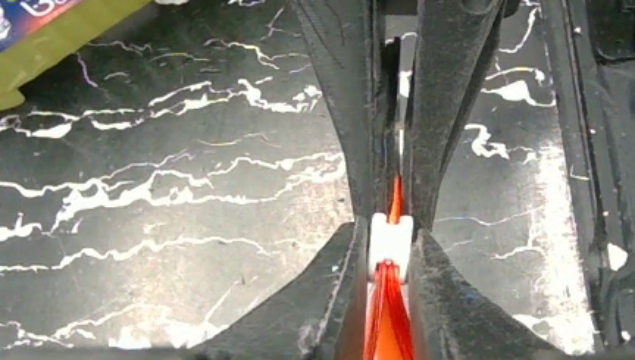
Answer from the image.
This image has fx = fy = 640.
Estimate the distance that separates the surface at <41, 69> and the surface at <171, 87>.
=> 82 mm
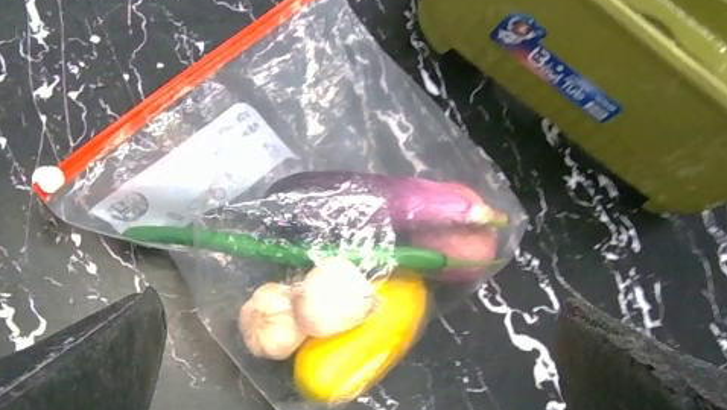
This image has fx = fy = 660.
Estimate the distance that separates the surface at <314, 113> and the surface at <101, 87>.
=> 157 mm
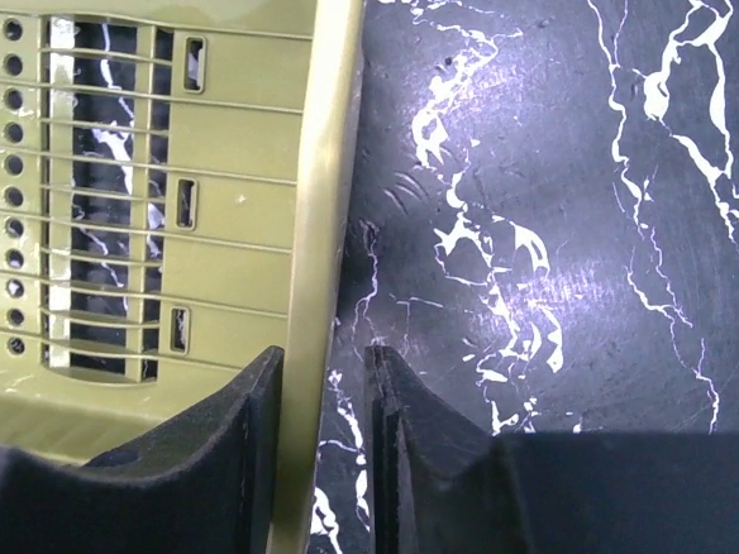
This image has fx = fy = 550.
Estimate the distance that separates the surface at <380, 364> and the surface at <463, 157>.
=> 173 mm
